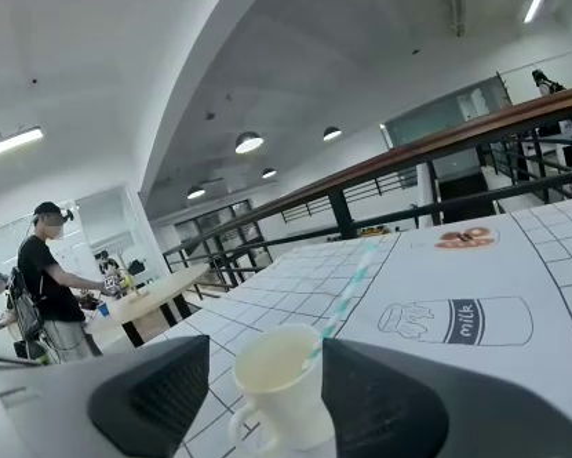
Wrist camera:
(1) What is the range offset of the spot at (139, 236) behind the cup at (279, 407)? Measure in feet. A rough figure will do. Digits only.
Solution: 9
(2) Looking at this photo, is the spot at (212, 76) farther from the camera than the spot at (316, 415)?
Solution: Yes
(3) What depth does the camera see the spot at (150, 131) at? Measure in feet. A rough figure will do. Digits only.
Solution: 6
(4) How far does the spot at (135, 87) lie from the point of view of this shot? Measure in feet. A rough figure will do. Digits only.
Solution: 6
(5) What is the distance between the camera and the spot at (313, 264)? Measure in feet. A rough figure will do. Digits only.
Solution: 2
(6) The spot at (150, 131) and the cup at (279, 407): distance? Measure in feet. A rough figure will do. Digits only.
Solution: 8
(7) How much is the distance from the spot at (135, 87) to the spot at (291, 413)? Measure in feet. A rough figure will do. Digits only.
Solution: 11
